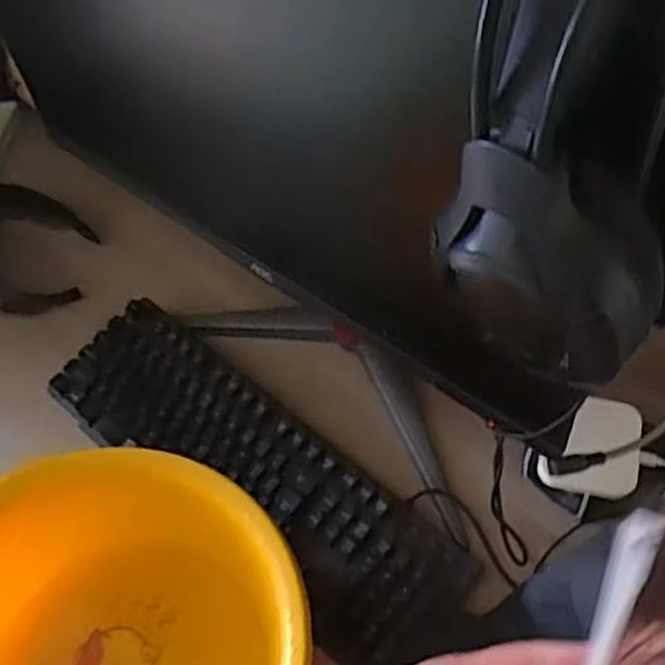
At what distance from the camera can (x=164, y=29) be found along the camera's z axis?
2.545ft

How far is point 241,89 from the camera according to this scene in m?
0.835

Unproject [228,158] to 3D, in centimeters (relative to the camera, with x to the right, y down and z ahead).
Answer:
(-10.8, -18.3, 84.6)

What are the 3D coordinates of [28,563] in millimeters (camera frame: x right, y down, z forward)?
(-236, 182, 601)

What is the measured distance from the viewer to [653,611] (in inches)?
11.00

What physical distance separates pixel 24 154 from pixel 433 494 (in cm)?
68.5

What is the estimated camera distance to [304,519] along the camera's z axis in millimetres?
631

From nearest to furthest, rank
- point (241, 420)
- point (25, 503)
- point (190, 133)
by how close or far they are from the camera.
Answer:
point (25, 503) < point (241, 420) < point (190, 133)

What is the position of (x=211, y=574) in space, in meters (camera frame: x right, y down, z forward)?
(-0.097, 0.198, 0.609)

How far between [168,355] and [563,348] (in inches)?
19.62

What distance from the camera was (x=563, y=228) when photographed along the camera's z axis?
0.270 metres

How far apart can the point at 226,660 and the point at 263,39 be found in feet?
2.008

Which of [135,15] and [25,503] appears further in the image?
[135,15]

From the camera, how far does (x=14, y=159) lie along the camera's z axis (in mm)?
1001

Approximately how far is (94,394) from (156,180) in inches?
8.91

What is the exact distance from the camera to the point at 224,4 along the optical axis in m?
0.803

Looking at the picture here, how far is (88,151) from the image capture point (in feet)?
2.447

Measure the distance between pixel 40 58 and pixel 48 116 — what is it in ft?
0.153

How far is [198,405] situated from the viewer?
2.325 feet

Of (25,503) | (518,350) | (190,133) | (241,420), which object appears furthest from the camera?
(190,133)

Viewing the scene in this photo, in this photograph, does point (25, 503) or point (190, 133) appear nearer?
point (25, 503)

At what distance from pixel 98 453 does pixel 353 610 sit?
0.775 feet

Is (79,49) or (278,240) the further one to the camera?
(278,240)
